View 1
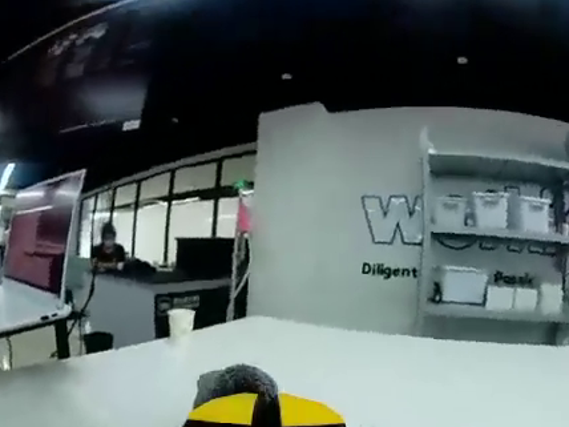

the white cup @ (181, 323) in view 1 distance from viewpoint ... 0.6 metres
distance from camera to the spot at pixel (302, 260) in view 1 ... 2.7 metres
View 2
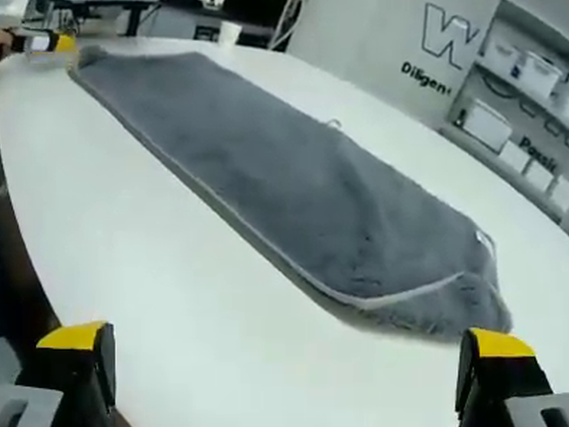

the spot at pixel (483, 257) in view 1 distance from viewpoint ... 2.0 metres
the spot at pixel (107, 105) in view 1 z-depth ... 0.4 metres
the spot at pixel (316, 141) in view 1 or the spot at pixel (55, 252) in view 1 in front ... the spot at pixel (55, 252) in view 1
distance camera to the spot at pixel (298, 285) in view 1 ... 2.7 metres
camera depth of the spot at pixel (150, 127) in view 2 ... 0.3 metres
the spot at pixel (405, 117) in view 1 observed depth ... 2.6 metres
